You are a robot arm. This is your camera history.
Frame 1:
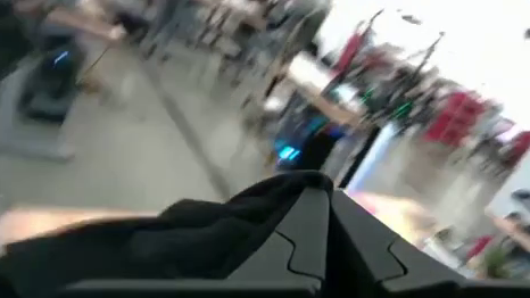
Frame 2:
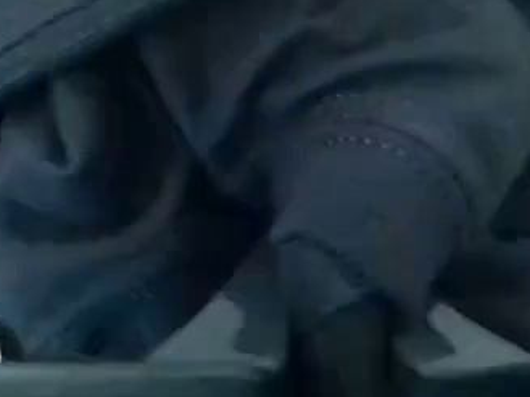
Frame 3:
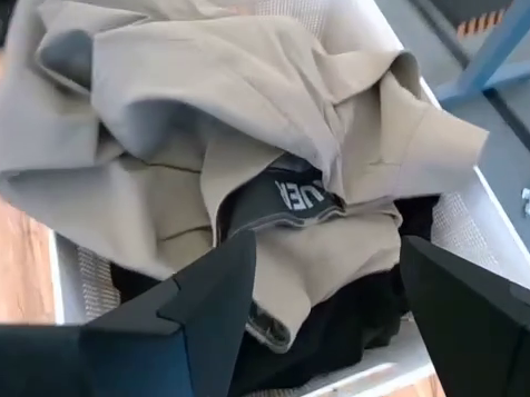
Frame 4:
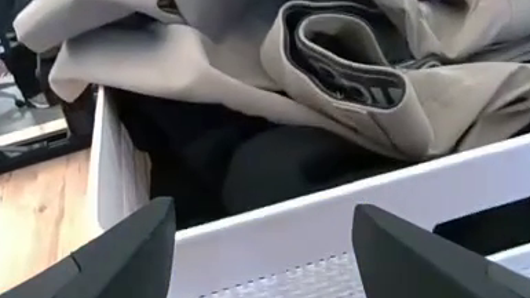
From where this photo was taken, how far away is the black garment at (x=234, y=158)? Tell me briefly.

It's roughly 23.1 cm from the lens.

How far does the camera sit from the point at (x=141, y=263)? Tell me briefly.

Around 7.8 cm.

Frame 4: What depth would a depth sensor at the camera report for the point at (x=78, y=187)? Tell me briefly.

The camera is 61.9 cm from the point at (x=78, y=187).

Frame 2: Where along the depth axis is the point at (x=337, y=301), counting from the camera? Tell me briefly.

I'd estimate 7.3 cm.

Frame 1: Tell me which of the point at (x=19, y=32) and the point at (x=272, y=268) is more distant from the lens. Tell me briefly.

My answer is the point at (x=19, y=32).

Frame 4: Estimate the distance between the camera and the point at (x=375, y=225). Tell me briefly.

I'd estimate 9.5 cm.

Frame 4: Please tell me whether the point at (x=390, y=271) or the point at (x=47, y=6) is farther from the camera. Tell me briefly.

The point at (x=47, y=6) sits farther back.

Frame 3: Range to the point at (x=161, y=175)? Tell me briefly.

About 25.8 cm.

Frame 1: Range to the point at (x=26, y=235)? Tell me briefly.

Approximately 68.7 cm.

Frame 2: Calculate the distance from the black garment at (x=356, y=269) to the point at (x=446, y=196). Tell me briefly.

Looks like 2.2 cm.

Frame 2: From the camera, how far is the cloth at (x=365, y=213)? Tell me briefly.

Looks like 8.1 cm.

